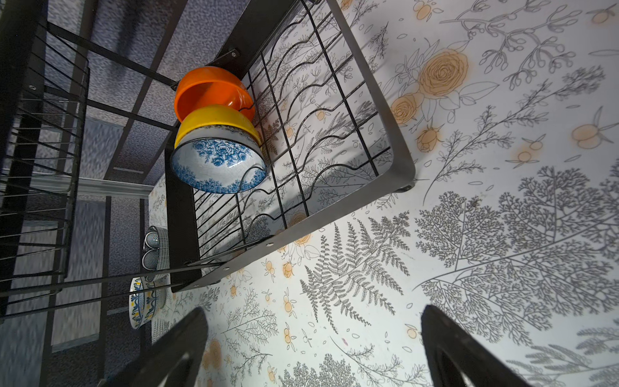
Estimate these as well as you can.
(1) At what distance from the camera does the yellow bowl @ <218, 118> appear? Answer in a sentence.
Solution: As far as I can tell, the yellow bowl @ <218, 118> is 10.5 inches from the camera.
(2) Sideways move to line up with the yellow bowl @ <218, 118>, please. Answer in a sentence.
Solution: Measured sideways from the fingers, the position of the yellow bowl @ <218, 118> is 4.7 inches to the left.
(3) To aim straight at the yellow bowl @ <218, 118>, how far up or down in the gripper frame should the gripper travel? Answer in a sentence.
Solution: In tool coordinates, the vertical delta from the gripper's pointing axis to the yellow bowl @ <218, 118> is 1.9 inches up.
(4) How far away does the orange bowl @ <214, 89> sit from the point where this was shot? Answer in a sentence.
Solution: Along the camera's viewing axis, the orange bowl @ <214, 89> is 13.4 inches out.
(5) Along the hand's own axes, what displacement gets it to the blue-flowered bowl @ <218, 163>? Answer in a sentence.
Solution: Using the gripper's own axes, the move from the fingertips to the blue-flowered bowl @ <218, 163> is 5.9 inches to the left, 0.9 inches down and 10.3 inches forward.
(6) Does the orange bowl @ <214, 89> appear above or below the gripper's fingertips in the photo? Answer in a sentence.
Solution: The orange bowl @ <214, 89> appears above the gripper's fingertips in the photo.
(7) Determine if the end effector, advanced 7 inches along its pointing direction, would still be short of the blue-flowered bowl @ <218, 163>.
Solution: yes
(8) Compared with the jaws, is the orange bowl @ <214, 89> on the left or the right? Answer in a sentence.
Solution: Relative to the end effector, the orange bowl @ <214, 89> falls on the left.
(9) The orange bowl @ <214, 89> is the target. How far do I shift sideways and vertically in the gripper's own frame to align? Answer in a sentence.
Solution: The sideways and vertical offset from the gripper's axis to the orange bowl @ <214, 89> is 6.2 inches to the left and 3.0 inches up.
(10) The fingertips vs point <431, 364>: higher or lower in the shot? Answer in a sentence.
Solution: The fingertips are higher in the shot.
